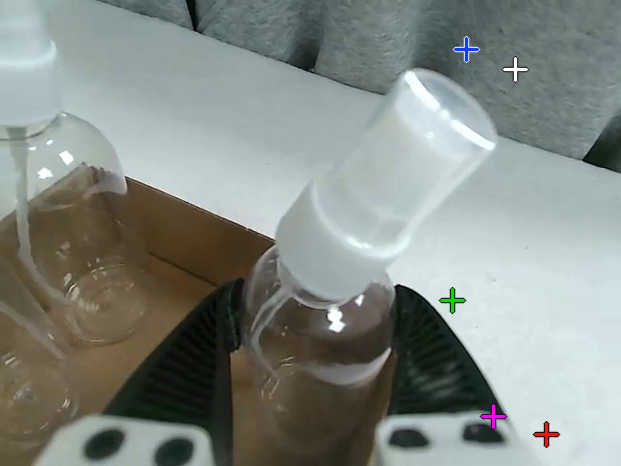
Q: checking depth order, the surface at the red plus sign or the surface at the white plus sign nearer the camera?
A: The surface at the red plus sign
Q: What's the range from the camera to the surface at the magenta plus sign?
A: About 78 mm
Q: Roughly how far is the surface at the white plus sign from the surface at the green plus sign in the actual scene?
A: About 138 mm
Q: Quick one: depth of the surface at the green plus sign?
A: About 224 mm
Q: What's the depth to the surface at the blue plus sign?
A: About 257 mm
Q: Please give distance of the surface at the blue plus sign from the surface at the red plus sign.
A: About 204 mm
